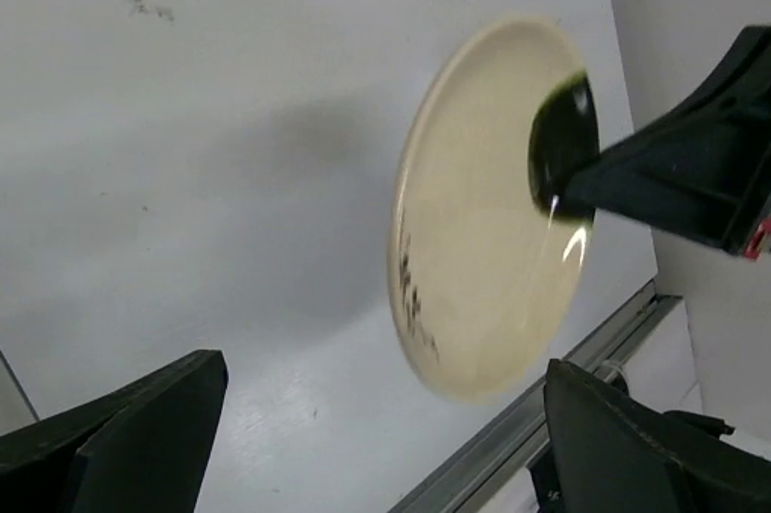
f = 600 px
How much does the wrist need to advance for the fingertips to be even with the cream plate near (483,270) in centimeters? Tell me briefly.
Approximately 9.4 centimetres.
Looking at the image, how far left or right of the fingertips is the cream plate in centimeters? Tell me briefly.
Approximately 4.0 centimetres to the right.
